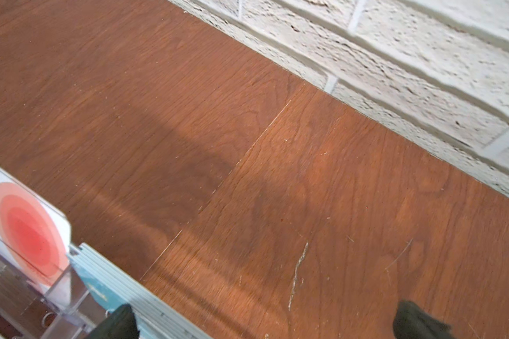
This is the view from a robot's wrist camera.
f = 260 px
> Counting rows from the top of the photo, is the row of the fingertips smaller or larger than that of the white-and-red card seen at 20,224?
larger
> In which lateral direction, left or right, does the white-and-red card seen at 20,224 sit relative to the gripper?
left
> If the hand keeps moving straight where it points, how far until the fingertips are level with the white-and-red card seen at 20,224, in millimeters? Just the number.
40
